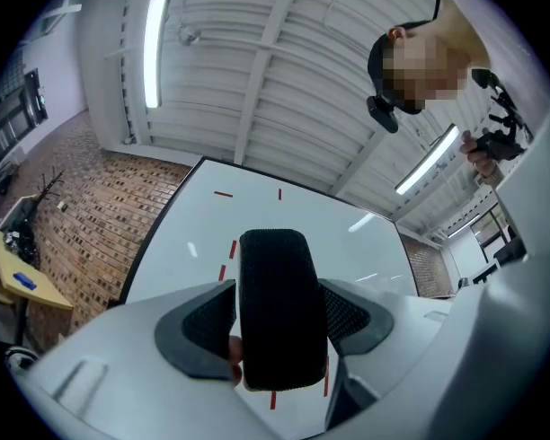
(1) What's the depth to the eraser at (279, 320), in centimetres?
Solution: 8 centimetres
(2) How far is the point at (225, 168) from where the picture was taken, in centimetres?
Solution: 51 centimetres
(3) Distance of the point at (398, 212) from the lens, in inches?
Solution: 91 inches
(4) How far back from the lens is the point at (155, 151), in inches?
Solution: 53 inches
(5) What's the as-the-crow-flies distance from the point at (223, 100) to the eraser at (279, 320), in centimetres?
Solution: 186 centimetres
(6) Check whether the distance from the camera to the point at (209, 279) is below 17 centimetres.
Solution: no
